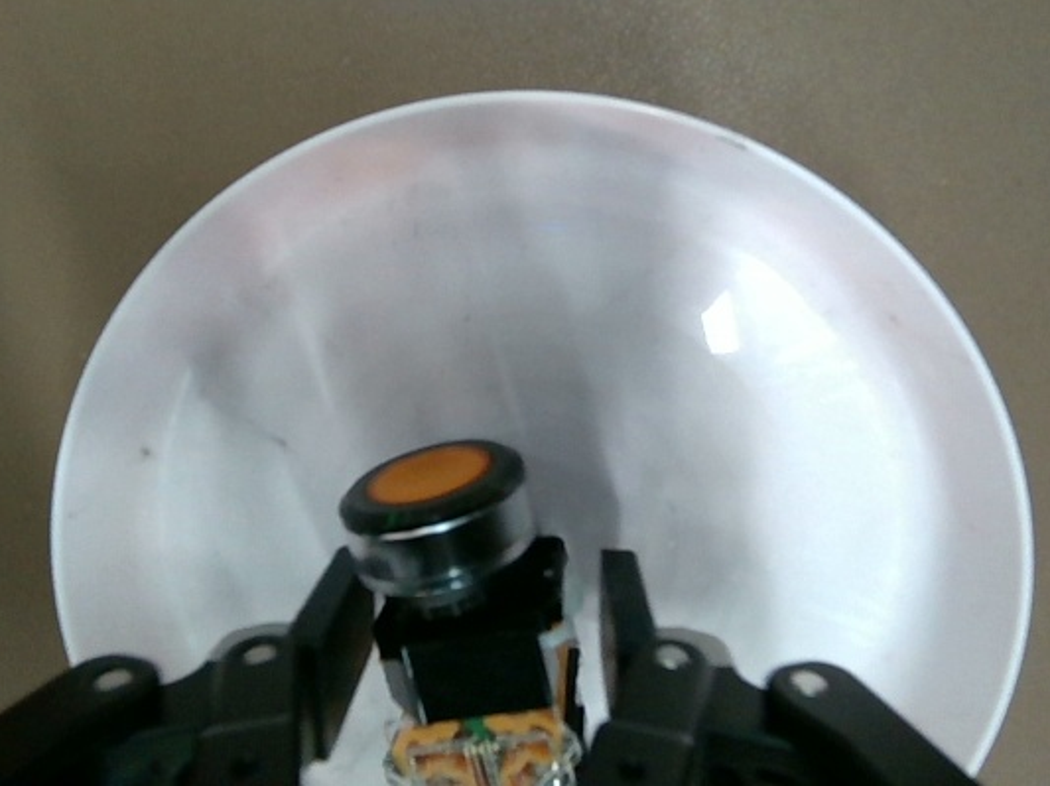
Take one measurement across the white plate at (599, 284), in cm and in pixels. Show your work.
Actual size ≈ 17.0 cm
Edges: (95, 352), (1018, 461)
Size in pixels = √((1018 − 95)² + (461 − 352)²) = 929 px
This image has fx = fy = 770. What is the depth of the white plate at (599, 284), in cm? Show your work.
Depth = focal length × actual size / size in pixels = 770 × 17.0 / 929 = 14.1 cm
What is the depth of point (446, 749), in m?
0.132
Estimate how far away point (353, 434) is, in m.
0.154
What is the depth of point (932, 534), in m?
0.149
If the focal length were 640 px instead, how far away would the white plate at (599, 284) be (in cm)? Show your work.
Depth = focal length × actual size / size in pixels = 640 × 17.0 / 929 = 11.7 cm
